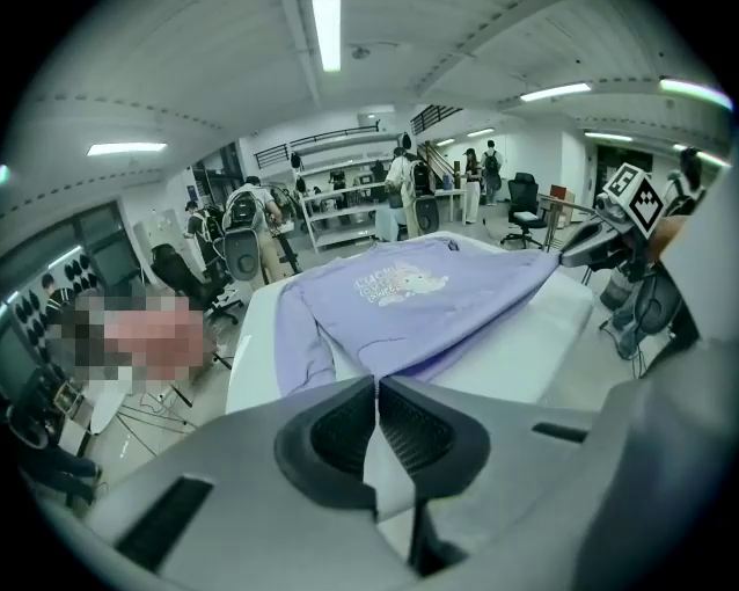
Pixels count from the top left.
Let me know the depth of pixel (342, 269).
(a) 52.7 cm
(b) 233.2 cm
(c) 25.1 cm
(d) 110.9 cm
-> (a)
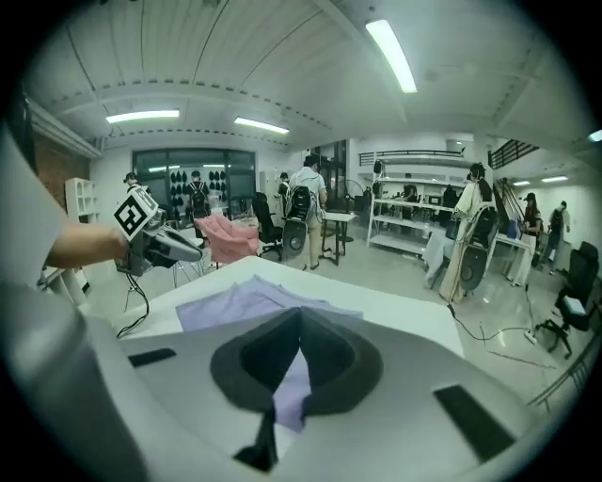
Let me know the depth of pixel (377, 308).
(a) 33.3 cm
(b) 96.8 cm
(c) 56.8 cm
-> (a)
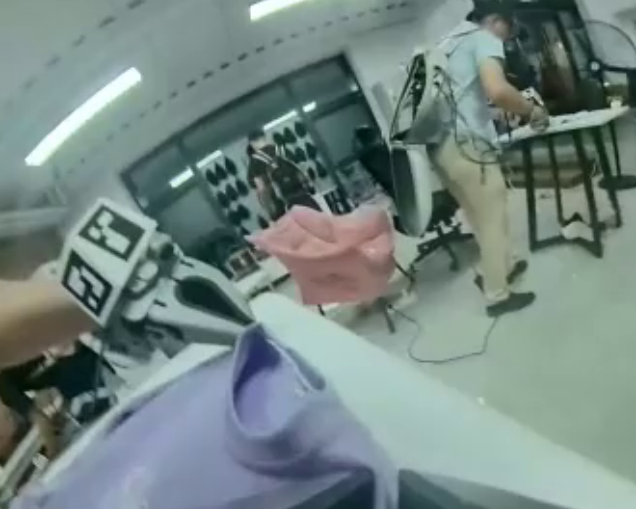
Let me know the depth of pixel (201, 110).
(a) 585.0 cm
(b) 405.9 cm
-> (b)
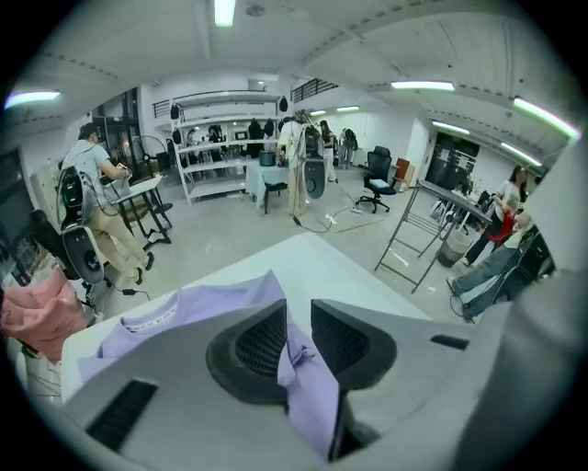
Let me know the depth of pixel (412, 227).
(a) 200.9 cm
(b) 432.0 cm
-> (a)
